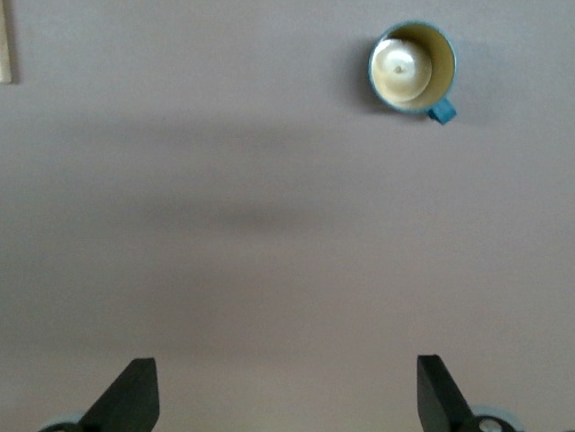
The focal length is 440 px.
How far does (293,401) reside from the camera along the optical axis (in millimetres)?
641

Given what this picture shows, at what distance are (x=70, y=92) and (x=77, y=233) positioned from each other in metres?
0.182

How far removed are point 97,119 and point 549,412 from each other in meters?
0.716

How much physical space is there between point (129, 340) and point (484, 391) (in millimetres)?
499

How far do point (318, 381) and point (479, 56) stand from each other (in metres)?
0.470

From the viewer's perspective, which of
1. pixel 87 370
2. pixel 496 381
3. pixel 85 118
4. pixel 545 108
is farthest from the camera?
pixel 87 370

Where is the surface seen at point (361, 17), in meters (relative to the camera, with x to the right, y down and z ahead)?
(0.083, -0.221, 0.480)

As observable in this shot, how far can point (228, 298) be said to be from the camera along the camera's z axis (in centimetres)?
60.3

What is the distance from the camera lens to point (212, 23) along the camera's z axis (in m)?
0.501

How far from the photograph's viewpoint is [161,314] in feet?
2.040

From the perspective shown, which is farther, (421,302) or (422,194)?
(421,302)

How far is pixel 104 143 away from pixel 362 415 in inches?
20.00

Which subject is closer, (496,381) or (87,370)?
(496,381)

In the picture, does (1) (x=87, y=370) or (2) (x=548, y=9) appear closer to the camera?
(2) (x=548, y=9)

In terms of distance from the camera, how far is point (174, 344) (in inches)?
24.96

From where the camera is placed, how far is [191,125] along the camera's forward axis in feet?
1.768

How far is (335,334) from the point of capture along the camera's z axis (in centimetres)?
60.0

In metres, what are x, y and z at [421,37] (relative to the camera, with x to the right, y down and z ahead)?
(0.142, -0.190, 0.453)

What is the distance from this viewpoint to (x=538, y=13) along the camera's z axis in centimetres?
45.6

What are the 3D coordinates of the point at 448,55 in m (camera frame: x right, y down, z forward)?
(0.164, -0.164, 0.434)

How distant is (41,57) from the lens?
53.5cm

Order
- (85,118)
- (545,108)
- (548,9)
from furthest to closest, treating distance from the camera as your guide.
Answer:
(85,118), (545,108), (548,9)

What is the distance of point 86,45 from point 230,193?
24.0 cm
